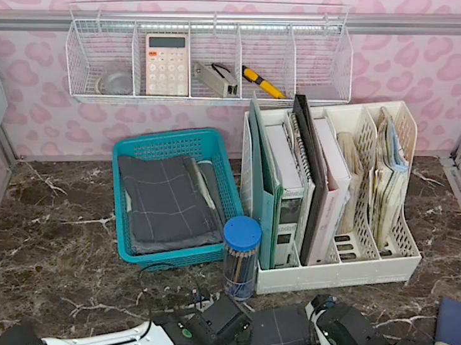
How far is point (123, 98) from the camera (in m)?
0.974
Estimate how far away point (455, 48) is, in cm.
104.5
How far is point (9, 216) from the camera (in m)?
1.122
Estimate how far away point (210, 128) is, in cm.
120.6
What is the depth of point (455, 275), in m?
1.005
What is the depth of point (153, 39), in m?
0.963
